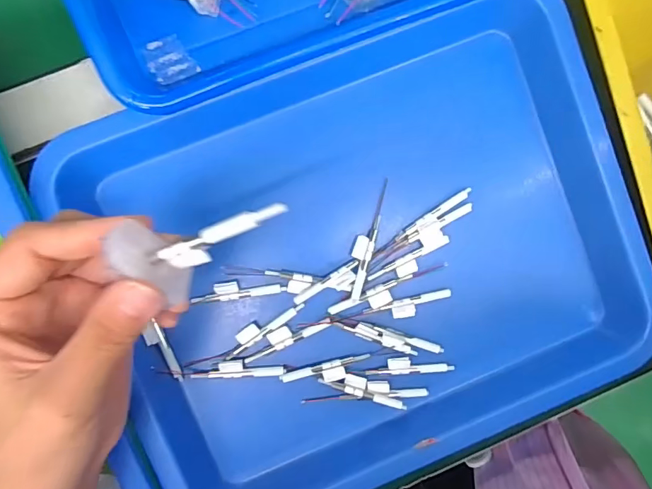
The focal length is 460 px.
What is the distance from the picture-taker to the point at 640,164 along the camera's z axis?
283mm

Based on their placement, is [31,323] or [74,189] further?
[74,189]

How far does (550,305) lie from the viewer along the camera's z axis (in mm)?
312

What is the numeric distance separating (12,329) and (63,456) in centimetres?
5.0

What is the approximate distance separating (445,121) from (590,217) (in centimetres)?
11.6

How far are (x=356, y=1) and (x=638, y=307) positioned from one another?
0.266 metres

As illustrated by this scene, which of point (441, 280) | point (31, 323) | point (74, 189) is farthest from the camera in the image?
point (441, 280)

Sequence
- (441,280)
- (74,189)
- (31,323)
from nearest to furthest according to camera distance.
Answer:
(31,323) < (74,189) < (441,280)

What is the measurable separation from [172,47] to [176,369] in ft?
0.651

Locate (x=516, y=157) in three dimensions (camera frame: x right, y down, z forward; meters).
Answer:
(0.128, -0.058, 0.302)

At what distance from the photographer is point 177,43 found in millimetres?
280

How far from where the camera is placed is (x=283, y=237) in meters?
0.307

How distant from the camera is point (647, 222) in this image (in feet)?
0.932

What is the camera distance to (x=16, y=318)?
0.173 metres

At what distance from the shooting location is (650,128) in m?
0.302

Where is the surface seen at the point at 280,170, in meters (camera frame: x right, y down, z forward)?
(-0.029, -0.048, 0.304)

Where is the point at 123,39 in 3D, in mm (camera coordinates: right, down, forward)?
(-116, -118, 273)

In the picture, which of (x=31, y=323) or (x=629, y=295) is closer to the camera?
(x=31, y=323)

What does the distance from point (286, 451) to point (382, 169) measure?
19.8cm

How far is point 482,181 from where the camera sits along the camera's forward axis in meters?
0.304

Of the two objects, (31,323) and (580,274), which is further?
(580,274)

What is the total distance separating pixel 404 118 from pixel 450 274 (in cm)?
10.8

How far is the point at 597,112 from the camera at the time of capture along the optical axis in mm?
280
